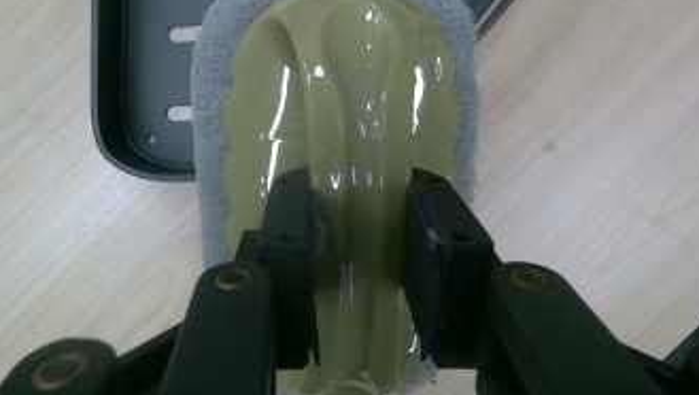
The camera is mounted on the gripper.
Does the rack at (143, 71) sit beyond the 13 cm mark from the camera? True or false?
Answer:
true
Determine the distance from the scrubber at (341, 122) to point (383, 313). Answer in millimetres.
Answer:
~41 mm
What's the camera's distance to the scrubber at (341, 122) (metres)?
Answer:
~0.091 m
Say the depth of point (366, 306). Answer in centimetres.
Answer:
~9.9 cm
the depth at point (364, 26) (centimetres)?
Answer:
~9.1 cm
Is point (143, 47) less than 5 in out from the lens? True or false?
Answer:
false
